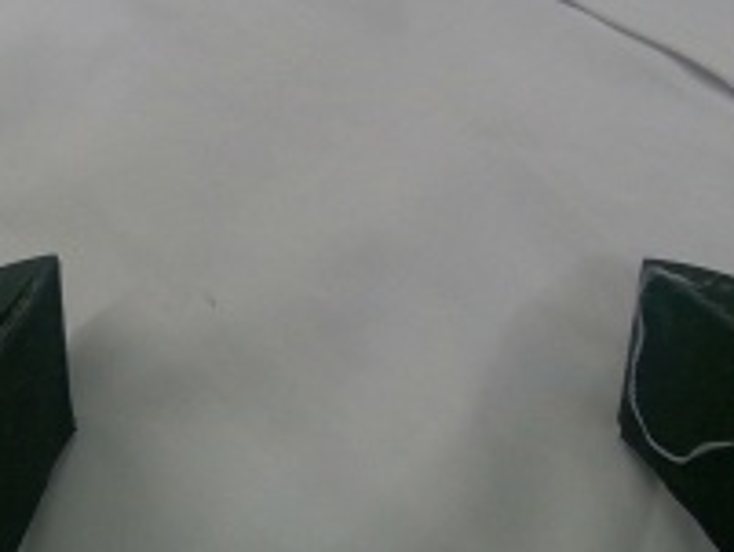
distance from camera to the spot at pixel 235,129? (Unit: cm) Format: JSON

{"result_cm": 11.9}

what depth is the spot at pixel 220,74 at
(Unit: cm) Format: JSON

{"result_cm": 12.4}

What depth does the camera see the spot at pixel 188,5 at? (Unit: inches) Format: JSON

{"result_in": 5.1}

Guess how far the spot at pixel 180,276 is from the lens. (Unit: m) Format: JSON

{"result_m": 0.107}

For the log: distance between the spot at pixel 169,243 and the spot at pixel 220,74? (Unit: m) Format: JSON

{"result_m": 0.031}

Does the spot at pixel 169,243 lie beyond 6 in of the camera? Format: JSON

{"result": false}

